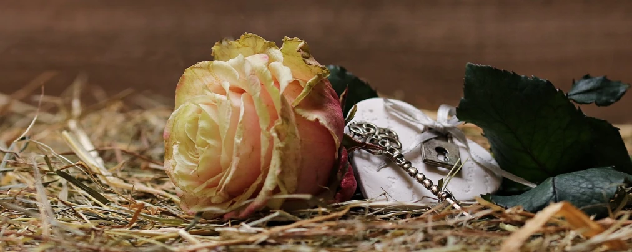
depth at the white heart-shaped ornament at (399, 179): 24.4 centimeters
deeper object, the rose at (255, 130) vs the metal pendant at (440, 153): the metal pendant
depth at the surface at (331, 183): 22.9 centimeters
